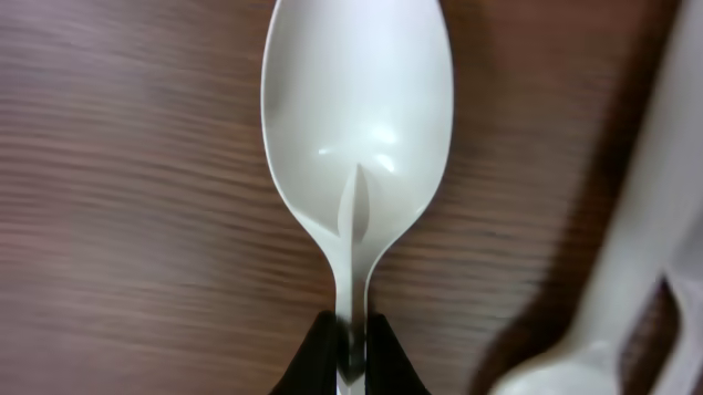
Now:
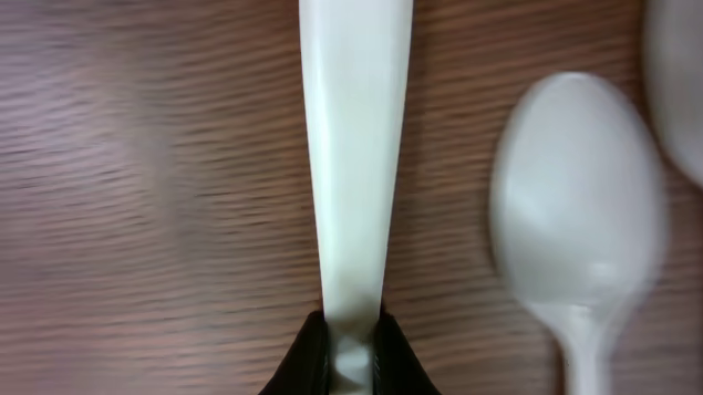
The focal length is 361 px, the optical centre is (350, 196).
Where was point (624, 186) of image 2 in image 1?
out of view
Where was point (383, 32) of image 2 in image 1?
out of view
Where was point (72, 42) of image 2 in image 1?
out of view
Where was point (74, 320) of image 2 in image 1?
[182, 164]
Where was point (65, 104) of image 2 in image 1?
out of view
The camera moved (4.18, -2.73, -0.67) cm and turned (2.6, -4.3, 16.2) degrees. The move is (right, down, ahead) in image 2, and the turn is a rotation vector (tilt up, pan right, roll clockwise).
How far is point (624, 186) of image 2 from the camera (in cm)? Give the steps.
Match in image 1: out of view, so can't triangulate
Depth ≈ 8.2 cm
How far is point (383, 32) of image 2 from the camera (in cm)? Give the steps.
Match in image 1: out of view, so can't triangulate
Depth ≈ 7.3 cm
